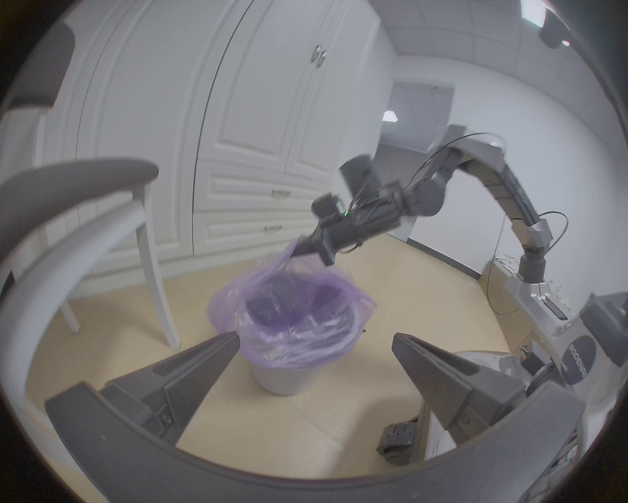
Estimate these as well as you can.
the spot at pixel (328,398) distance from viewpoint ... 34 centimetres
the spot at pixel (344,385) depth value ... 38 centimetres
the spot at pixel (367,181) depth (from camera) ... 25 centimetres
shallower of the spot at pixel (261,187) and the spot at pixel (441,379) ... the spot at pixel (441,379)
